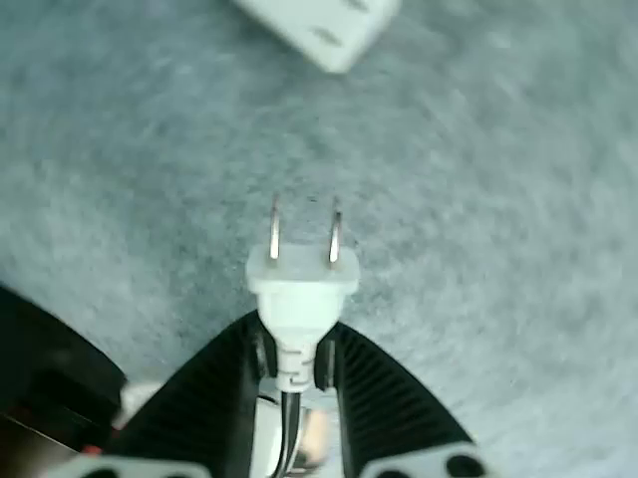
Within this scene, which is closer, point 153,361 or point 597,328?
point 597,328

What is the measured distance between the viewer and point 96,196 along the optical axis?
0.185m

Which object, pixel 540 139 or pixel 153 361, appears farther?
pixel 153 361

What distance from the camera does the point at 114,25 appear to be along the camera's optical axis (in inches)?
5.75

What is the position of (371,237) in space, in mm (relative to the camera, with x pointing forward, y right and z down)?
(187, 17, -1)

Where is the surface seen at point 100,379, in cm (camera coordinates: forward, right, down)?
(24.3, -12.4, 7.6)

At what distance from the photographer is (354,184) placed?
0.173m

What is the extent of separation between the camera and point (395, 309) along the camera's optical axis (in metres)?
0.210

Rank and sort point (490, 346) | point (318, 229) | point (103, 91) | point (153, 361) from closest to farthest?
point (103, 91) → point (318, 229) → point (490, 346) → point (153, 361)

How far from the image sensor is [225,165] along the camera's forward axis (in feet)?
0.568

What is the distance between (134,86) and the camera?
6.20 inches

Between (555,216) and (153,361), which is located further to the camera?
(153,361)

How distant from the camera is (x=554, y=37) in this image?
0.139 m

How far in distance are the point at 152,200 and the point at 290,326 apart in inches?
4.06

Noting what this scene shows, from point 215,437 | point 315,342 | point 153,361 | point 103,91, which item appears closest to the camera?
point 215,437

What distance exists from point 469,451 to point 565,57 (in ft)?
0.406

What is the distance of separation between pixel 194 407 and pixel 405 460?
42mm

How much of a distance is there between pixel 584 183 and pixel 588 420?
0.154 metres

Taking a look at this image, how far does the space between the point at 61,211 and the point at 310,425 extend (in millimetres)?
166

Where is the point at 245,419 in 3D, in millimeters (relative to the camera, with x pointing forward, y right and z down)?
(94, -18, 38)

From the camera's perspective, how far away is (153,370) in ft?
0.817

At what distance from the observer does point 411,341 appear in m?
0.222

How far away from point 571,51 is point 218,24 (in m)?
0.111
